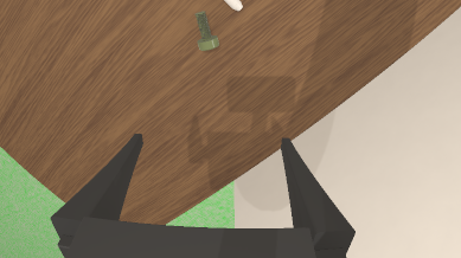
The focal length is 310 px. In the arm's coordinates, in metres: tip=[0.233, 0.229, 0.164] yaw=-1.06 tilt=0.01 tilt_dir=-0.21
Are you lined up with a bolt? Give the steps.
Bolt: pixel (206, 33)
Going straight down, the gripper lands at: (220, 46)
Error right in the image ~ -0.014 m
Error up in the image ~ 0.017 m
Image right, in the arm's axes = (cos(yaw), sin(yaw)) = (cos(-1.06), sin(-1.06)) = (0.489, -0.872)
Image up, in the arm's axes = (-sin(yaw), cos(yaw)) = (0.872, 0.489)
Move = error right * image right + error up * image up = -0.014 * (0.489, -0.872) + 0.017 * (0.872, 0.489) = (0.008, 0.021) m
Target = tip + move = (0.233, 0.229) + (0.008, 0.021) = (0.241, 0.250) m
Length of the move = sqrt(0.008**2 + 0.021**2) = 0.022 m
Lined up (within 0.02 m)? 0.022 >= 0.02, so no
